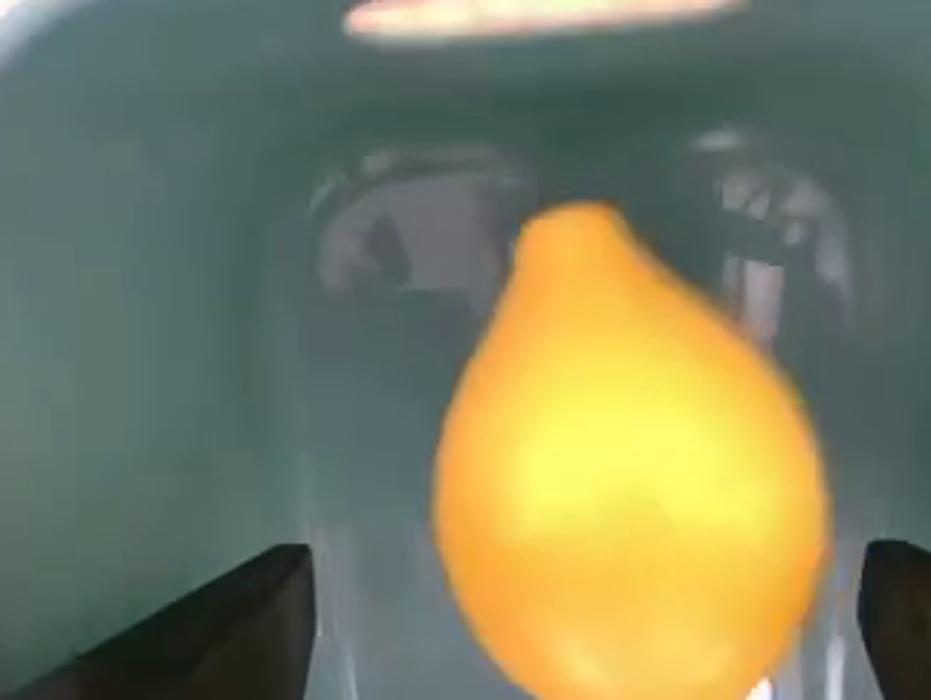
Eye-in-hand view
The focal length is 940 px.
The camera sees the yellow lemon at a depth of 3.5 inches.
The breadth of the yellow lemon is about 1.7 inches.
